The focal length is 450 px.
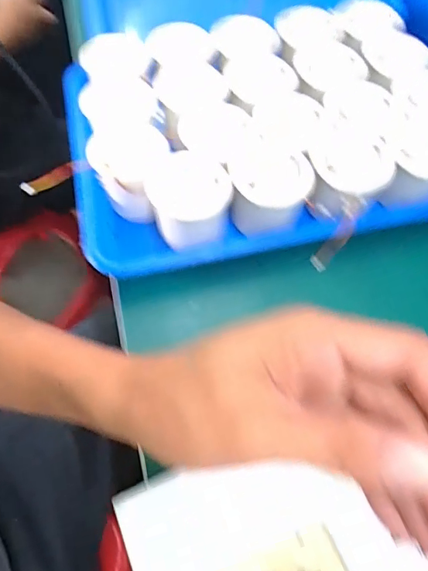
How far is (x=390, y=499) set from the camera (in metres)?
0.180

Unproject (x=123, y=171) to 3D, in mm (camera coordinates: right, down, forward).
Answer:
(-66, -84, 331)

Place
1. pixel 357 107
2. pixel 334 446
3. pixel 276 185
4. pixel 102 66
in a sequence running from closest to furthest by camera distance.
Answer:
pixel 334 446, pixel 276 185, pixel 357 107, pixel 102 66

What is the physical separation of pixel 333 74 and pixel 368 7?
103mm

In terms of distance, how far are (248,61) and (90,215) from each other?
19.4 cm

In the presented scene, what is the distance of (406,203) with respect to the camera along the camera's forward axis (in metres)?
0.346

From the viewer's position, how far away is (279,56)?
398 millimetres

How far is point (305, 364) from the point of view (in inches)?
7.11

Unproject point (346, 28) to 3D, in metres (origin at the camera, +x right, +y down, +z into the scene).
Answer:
(0.123, -0.240, 0.422)

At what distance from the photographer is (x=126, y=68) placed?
1.304 feet

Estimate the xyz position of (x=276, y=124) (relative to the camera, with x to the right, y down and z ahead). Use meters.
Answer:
(0.049, -0.125, 0.351)

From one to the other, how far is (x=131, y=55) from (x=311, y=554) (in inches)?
16.02

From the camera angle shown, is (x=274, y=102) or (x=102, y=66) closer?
(x=274, y=102)

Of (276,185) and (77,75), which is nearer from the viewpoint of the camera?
(276,185)

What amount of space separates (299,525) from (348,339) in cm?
12.1

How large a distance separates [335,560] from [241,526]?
51mm

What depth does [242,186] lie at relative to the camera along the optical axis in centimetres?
32.2

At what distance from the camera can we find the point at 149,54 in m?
0.405

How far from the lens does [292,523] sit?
0.792ft

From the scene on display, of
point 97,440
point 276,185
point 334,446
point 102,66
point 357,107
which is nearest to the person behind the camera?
point 334,446

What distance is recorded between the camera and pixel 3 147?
64.1 centimetres

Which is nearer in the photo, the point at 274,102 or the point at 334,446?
the point at 334,446

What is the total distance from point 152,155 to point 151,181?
0.023 metres
